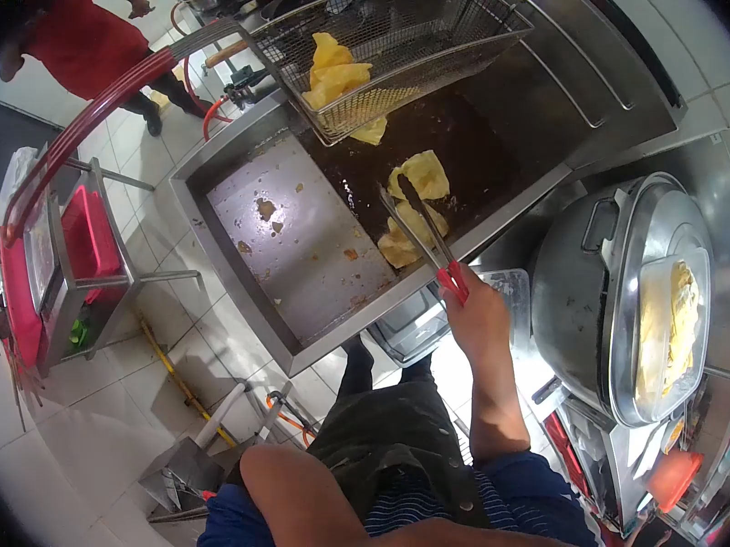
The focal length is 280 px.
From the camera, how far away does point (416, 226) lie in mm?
506

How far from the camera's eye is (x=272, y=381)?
134.3 centimetres

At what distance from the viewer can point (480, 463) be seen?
293 mm

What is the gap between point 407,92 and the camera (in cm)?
34.2

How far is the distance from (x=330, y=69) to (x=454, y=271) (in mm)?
310

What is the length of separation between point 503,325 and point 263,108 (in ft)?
1.531

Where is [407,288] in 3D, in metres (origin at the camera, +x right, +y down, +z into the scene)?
(0.059, 0.021, 0.390)

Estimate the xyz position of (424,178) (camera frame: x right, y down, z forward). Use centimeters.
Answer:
(11.6, -18.7, 51.7)

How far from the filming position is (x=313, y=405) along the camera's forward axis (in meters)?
1.358

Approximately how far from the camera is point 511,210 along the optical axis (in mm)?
393

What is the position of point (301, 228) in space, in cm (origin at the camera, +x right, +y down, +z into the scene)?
(-10.7, -7.6, 46.6)

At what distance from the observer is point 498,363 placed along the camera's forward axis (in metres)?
0.271

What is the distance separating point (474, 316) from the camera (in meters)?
0.288

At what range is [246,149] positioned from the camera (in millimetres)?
439
